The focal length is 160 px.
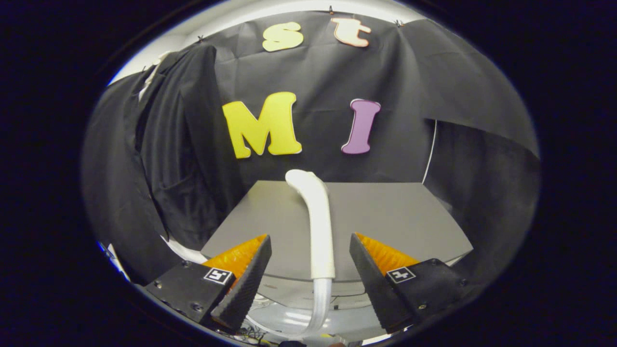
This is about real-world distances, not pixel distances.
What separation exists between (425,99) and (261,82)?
0.697m

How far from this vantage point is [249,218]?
0.306 metres

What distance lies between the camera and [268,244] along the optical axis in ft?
0.438

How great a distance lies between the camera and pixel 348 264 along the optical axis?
19.7 centimetres

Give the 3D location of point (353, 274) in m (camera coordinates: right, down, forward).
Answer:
(0.057, 0.153, 0.180)

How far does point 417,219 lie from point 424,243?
0.073m

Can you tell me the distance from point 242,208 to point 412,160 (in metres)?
0.745

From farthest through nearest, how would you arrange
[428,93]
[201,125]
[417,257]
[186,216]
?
[428,93] > [186,216] > [201,125] > [417,257]

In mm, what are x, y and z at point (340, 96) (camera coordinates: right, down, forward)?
(113, -396, 560)

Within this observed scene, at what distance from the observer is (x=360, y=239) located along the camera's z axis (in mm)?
128

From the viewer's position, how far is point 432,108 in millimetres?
424

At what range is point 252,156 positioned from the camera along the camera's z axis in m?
0.685

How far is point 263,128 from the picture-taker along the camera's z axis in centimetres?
61.5

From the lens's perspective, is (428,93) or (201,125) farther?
(428,93)

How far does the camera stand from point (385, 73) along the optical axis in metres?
0.487

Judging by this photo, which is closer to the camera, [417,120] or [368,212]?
[368,212]

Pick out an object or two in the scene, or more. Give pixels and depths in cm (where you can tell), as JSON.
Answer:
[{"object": "thin white cable", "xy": [430, 154]}, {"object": "white garment steamer wand", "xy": [319, 221], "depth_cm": 24.2}, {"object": "pale hanger", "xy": [310, 199]}, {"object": "grey tabletop", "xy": [385, 211], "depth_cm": 30.6}, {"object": "dark garment", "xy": [168, 144]}]

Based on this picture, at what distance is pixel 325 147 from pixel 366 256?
2.061 feet
